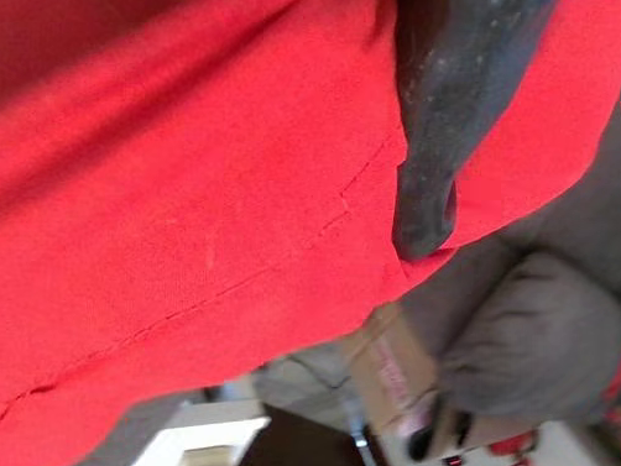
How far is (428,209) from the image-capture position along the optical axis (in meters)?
0.082

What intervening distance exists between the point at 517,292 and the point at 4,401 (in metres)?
0.763

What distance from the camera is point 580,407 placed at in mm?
912

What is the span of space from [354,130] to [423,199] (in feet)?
0.069

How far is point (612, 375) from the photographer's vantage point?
0.912 m

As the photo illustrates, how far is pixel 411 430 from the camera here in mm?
1000

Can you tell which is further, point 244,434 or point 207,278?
point 244,434

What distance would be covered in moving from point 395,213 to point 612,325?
952 mm

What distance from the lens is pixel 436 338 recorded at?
827mm

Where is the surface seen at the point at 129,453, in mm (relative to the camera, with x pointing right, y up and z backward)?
(-185, -225, -487)

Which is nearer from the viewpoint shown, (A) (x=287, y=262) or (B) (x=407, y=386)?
(A) (x=287, y=262)

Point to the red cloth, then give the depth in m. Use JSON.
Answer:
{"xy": [155, 215], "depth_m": 0.063}

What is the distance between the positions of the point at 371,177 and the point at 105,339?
0.150ft

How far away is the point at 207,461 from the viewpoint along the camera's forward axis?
987 mm

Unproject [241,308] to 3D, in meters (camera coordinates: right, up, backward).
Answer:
(-0.011, -0.012, -0.077)

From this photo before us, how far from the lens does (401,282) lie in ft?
0.323

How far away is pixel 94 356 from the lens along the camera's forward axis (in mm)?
74
